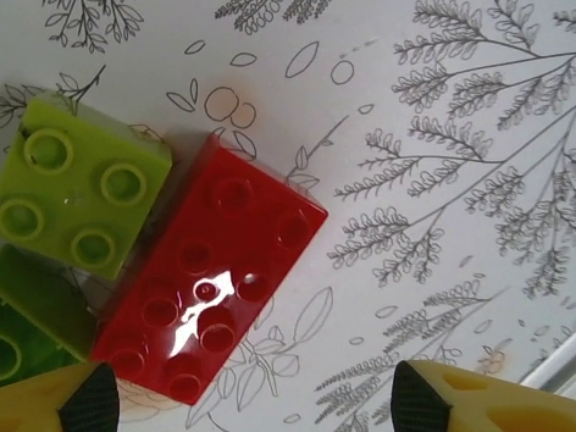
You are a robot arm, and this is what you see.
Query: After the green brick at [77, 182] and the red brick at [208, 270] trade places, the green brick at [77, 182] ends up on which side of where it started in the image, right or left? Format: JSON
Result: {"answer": "right"}
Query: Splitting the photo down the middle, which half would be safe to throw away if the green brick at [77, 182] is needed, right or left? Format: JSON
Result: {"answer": "right"}
